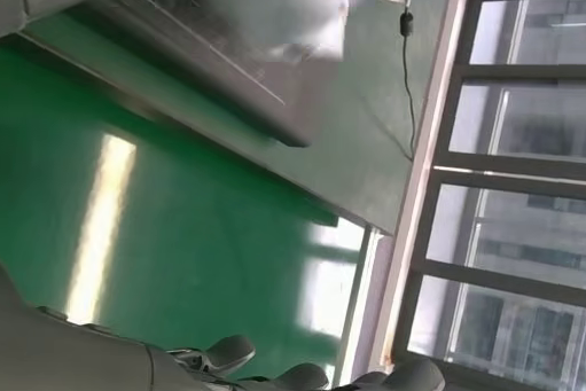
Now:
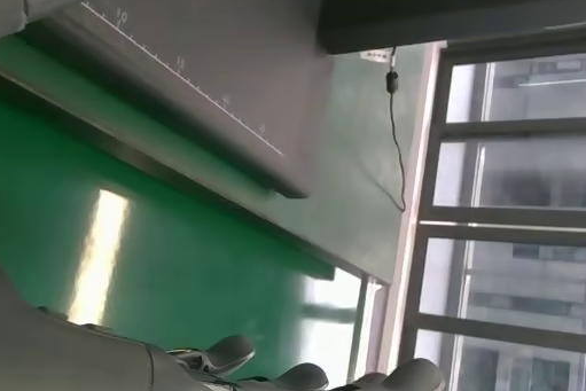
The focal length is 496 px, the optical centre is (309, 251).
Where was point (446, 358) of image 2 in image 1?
[450, 305]
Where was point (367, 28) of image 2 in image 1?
out of view
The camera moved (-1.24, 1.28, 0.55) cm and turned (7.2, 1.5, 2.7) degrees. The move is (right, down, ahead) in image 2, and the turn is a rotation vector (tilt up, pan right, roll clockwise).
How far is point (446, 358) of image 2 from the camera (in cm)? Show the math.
Same point in image 1: (450, 305)
Lens distortion: small
With the camera's turn undone = (450, 305) rotated by (-7.2, -1.5, -2.7) degrees = (443, 362)
Disparity in y = 362 − 358 = 4 px, too small to triangulate
Depth by eye ≈ 274.4 cm
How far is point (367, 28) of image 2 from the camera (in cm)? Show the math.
Same point in image 1: out of view, so can't triangulate
Depth by eye ≈ 43.4 cm
